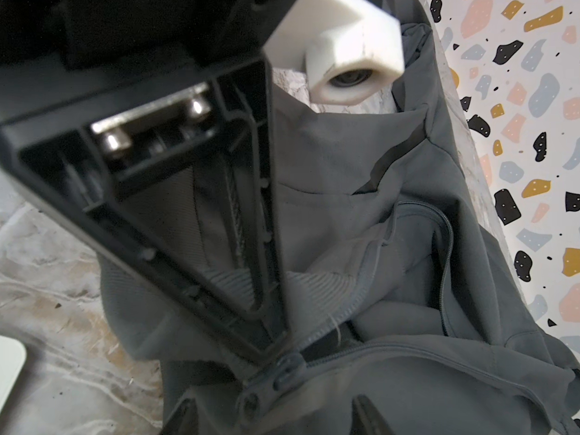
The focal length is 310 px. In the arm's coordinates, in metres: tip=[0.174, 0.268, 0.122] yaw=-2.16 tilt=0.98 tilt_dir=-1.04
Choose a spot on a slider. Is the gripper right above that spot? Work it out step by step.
Slider: at (287, 368)
Where the gripper would land: (170, 393)
Gap right in the image ~ 0.004 m
Gap up in the image ~ 0.012 m
Image right, in the arm's axes = (cos(yaw), sin(yaw)) = (cos(-2.16), sin(-2.16)) = (-0.556, -0.831)
Image up, in the arm's axes = (-sin(yaw), cos(yaw)) = (0.831, -0.556)
Move = gap right * image right + gap up * image up = 0.004 * (-0.556, -0.831) + 0.012 * (0.831, -0.556) = (0.008, -0.010) m
New position = tip + move = (0.174, 0.268) + (0.008, -0.010) = (0.182, 0.258) m
Distance to move = sqrt(0.008**2 + (-0.010)**2) = 0.013 m
Lined up (within 0.02 m)? 0.013 < 0.02, so yes
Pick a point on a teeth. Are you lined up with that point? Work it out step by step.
Teeth: at (447, 268)
Where the gripper would land: (170, 393)
Gap right in the image ~ 0.268 m
Gap up in the image ~ 0.103 m
Image right, in the arm's axes = (cos(yaw), sin(yaw)) = (cos(-2.16), sin(-2.16)) = (-0.556, -0.831)
Image up, in the arm's axes = (-sin(yaw), cos(yaw)) = (0.831, -0.556)
Move = gap right * image right + gap up * image up = 0.268 * (-0.556, -0.831) + 0.103 * (0.831, -0.556) = (-0.063, -0.280) m
New position = tip + move = (0.174, 0.268) + (-0.063, -0.280) = (0.111, -0.012) m
Distance to move = sqrt((-0.063)**2 + (-0.280)**2) = 0.287 m
Lined up (within 0.02 m)? 0.287 >= 0.02, so no
